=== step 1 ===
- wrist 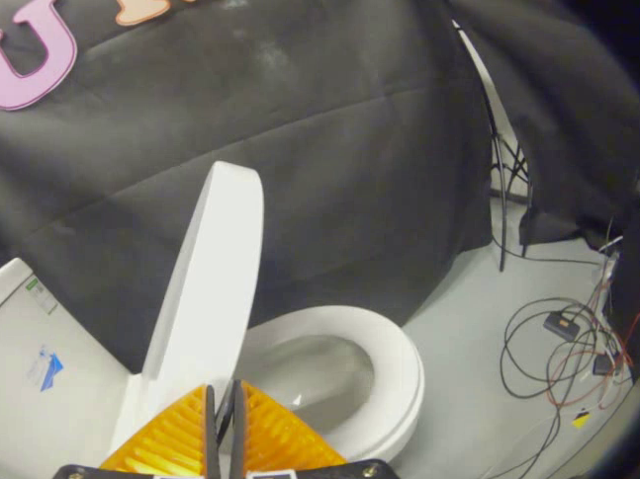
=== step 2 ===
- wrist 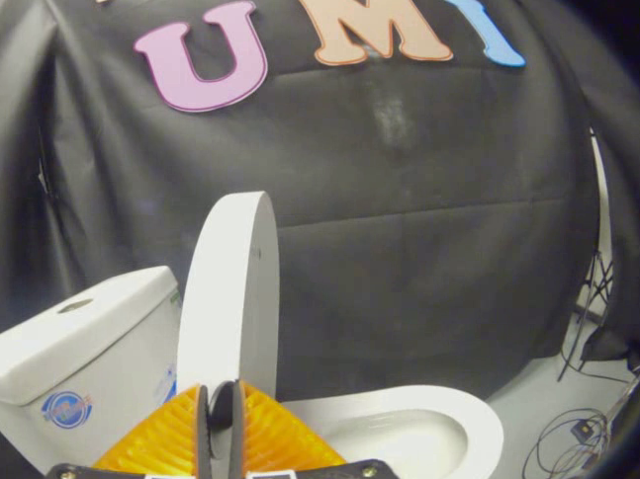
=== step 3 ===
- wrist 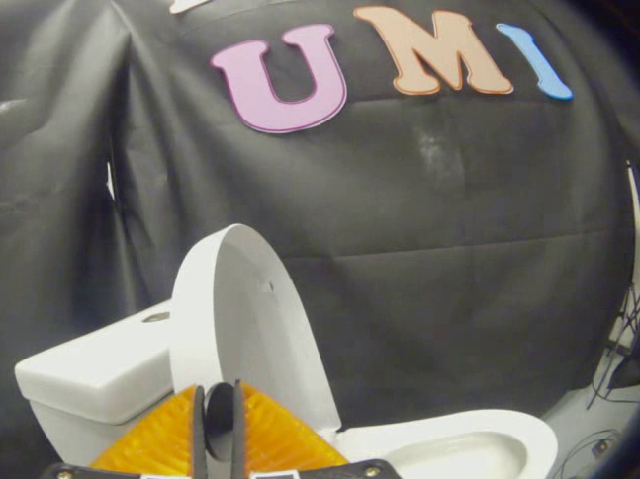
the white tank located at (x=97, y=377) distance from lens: 13.2 cm.
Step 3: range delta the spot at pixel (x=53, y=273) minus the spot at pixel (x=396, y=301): -26.6 cm.
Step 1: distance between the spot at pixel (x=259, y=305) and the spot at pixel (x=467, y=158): 65.7 cm.
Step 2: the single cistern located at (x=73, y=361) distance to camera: 18.9 cm.
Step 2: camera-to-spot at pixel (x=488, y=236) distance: 65.8 cm.
